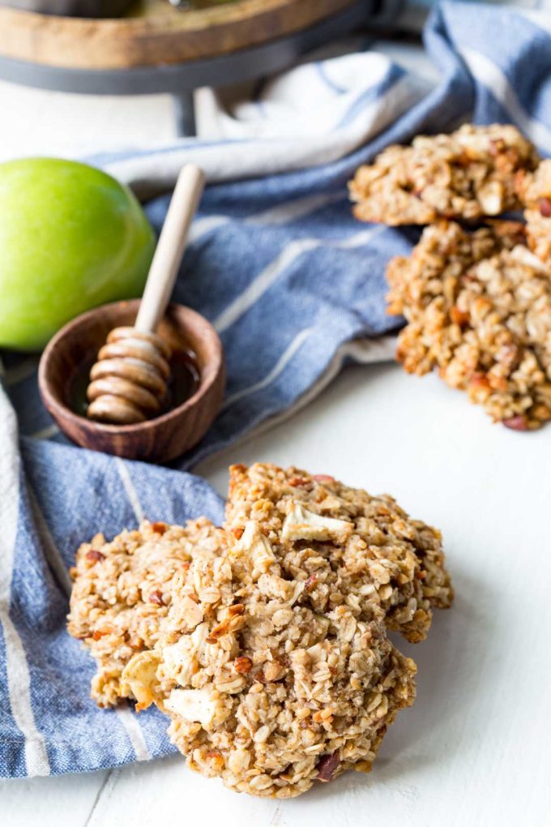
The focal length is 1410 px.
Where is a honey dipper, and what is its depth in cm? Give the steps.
Pixel: (141, 344)
Endpoints: (114, 424), (196, 166)
Size in pixels = √((196 - 114)² + (424 - 166)²) = 271 px
Real size ≈ 11.1 cm
Depth = focal length · real size / size in pixels = 1410 · 11.1 / 271 = 57.8 cm
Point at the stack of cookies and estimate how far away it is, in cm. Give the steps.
Pixel: (266, 626)
Endpoints: (91, 649), (452, 596)
Size in pixels = √((452 - 91)² + (649 - 596)²) = 365 px
Real size ≈ 12.3 cm
Depth = focal length · real size / size in pixels = 1410 · 12.3 / 365 = 47.5 cm
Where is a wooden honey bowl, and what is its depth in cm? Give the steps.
Pixel: (157, 428)
Endpoints: (38, 375), (223, 388)
Size in pixels = √((223 - 38)² + (388 - 375)²) = 185 px
Real size ≈ 7.6 cm
Depth = focal length · real size / size in pixels = 1410 · 7.6 / 185 = 57.9 cm
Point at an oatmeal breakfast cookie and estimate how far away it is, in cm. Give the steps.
Pixel: (269, 670)
Endpoints: (172, 602), (376, 747)
Size in pixels = √((376 - 172)² + (747 - 602)²) = 250 px
Real size ≈ 8.3 cm
Depth = focal length · real size / size in pixels = 1410 · 8.3 / 250 = 46.8 cm
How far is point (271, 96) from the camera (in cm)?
75.4
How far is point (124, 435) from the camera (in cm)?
55.8
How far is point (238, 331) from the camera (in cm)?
64.4
